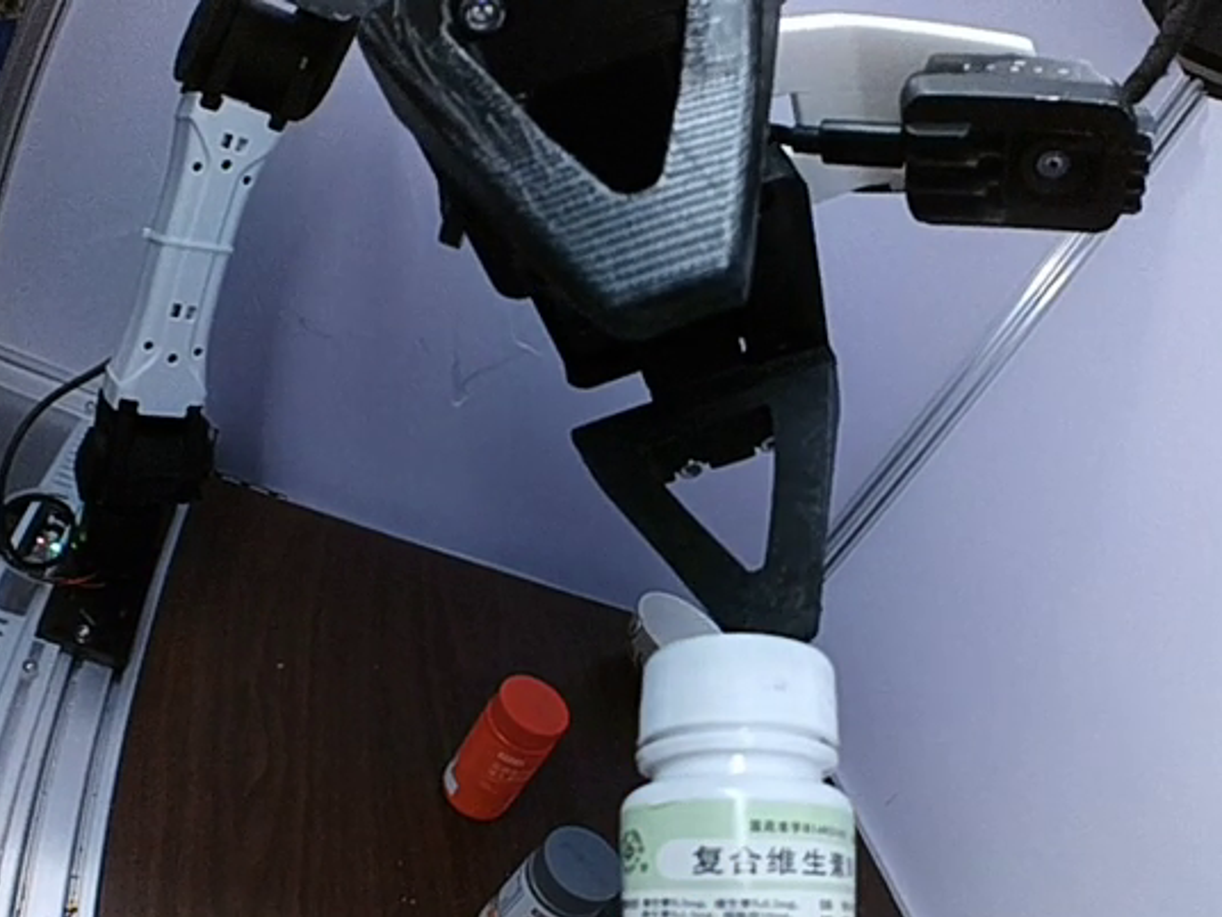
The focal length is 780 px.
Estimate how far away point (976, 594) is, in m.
0.829
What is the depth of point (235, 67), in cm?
31.6
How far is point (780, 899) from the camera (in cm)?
7.5
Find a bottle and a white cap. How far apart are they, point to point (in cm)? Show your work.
Bottle: pixel (739, 849), depth ≈ 7.7 cm
White cap: pixel (707, 683), depth ≈ 8.9 cm
Gap in the image plane ≈ 1.6 cm
Depth gap = 8.9 − 7.7 = 1.2 cm
Distance = √(gap in the image plane² + depth gap²) = √(1.6² + 1.2²) = 2.0 cm
